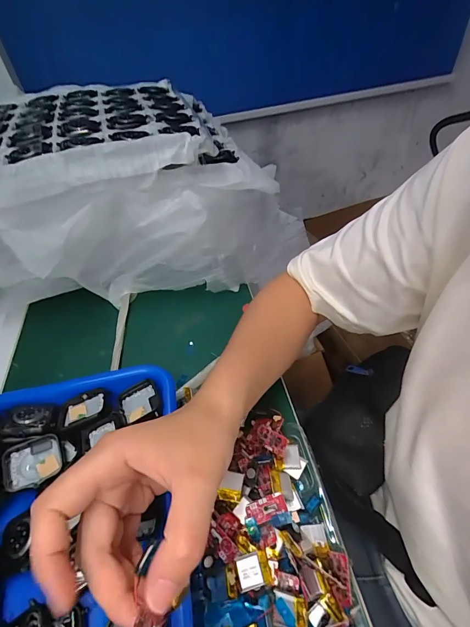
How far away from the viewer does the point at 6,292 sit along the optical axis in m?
0.420

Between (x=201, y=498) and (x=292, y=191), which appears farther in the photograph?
(x=292, y=191)

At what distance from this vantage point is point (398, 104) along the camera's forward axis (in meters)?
1.175

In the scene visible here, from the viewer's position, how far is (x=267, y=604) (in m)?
0.221

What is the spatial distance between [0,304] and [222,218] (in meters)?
0.293

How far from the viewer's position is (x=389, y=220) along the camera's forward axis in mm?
270

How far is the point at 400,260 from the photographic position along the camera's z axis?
0.263 meters

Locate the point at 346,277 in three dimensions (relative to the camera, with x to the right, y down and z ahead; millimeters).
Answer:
(100, -32, 309)

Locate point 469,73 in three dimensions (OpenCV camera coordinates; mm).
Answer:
(810, -829, 1181)

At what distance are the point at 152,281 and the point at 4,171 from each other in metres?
0.179

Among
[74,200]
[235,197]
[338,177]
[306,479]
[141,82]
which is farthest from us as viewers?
[338,177]

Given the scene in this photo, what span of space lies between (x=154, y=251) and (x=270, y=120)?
2.594 ft

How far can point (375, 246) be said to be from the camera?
0.913 feet

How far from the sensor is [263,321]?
1.041ft

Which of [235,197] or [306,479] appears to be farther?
[235,197]

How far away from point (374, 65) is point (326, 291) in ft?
2.555

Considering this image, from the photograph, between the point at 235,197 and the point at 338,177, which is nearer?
the point at 235,197

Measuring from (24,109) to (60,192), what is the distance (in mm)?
208

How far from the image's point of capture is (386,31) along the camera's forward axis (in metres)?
0.746

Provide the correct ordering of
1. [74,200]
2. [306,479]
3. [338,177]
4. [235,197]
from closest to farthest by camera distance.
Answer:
1. [306,479]
2. [74,200]
3. [235,197]
4. [338,177]

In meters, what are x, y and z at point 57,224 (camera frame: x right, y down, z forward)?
(-0.184, -0.092, 0.354)

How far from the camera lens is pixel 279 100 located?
2.801 feet

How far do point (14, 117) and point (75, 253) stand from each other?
0.679 ft
